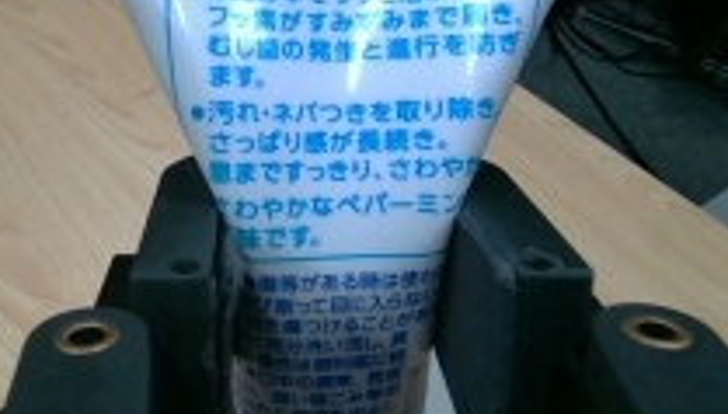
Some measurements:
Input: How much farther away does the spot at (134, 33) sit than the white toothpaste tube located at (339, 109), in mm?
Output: 426
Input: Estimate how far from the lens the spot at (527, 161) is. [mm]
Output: 492
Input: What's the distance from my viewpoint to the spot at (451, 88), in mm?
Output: 82
